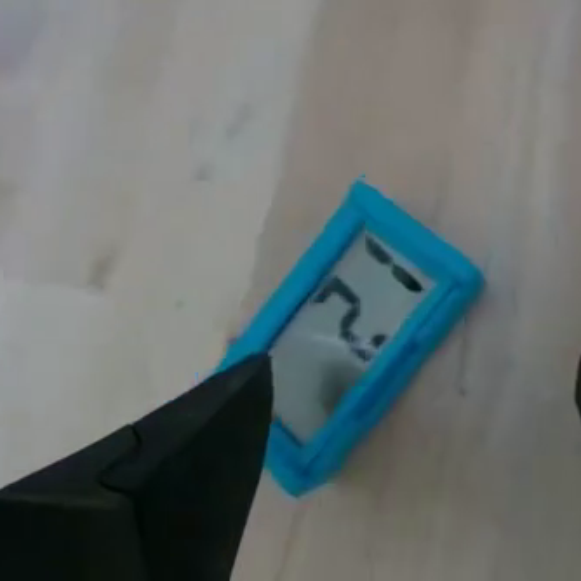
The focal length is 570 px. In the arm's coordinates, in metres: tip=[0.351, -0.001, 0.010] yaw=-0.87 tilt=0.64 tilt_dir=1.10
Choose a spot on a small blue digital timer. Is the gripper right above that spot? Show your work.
Small blue digital timer: pixel (374, 294)
Going straight down, the gripper lands at: (437, 377)
Error right in the picture ≈ -0.011 m
Error up in the picture ≈ 0.017 m
Picture right, in the arm's axes = (cos(yaw), sin(yaw)) = (cos(-0.87), sin(-0.87)) = (0.645, -0.764)
Picture up, in the arm's axes = (-sin(yaw), cos(yaw)) = (0.764, 0.645)
Move = error right * picture right + error up * picture up = -0.011 * (0.645, -0.764) + 0.017 * (0.764, 0.645) = (0.006, 0.019) m
Goal = tip + move = (0.351, -0.001) + (0.006, 0.019) = (0.357, 0.018) m
Length of the move = sqrt(0.006^2 + 0.019^2) = 0.01992 m
Lined up (within 0.02 m)? 0.01992 < 0.02, so yes
